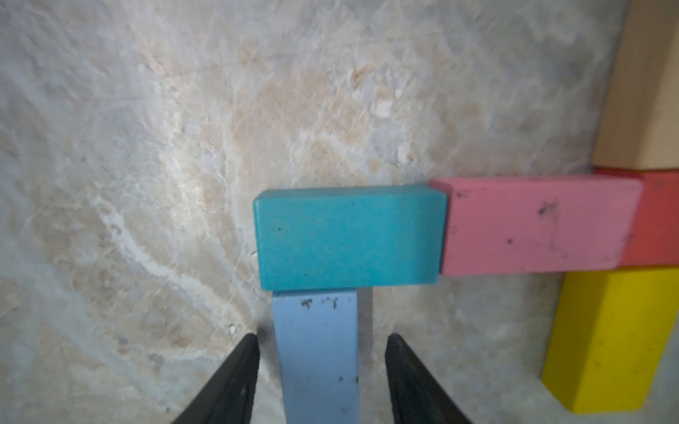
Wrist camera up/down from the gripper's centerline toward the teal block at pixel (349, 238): Up
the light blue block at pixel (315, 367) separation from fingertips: 1 cm
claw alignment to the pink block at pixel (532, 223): Right: 7 cm; up: 5 cm
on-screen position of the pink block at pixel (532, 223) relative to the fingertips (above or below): Above
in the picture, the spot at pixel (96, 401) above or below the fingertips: Below
